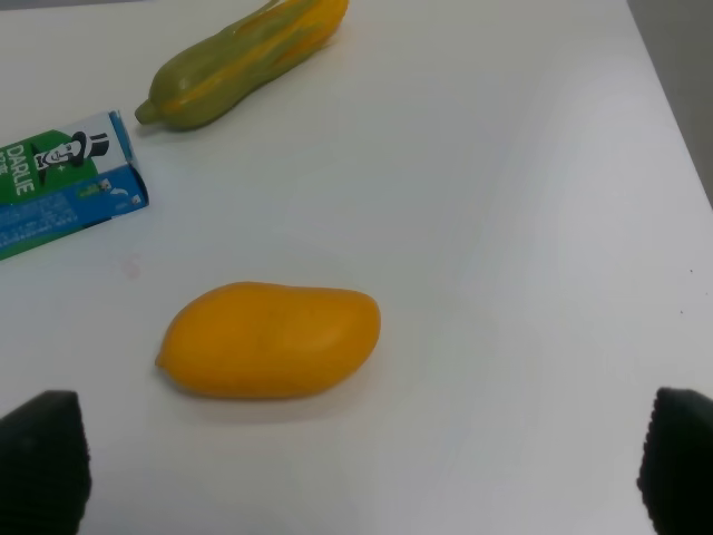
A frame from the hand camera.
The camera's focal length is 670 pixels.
narrower than 9cm, the mango @ (248, 339)?
Answer:
Yep.
Estimate the physical length of the mango @ (248, 339) from the picture. Use a full sentence.
Answer:
The physical length of the mango @ (248, 339) comes to roughly 11.5cm.
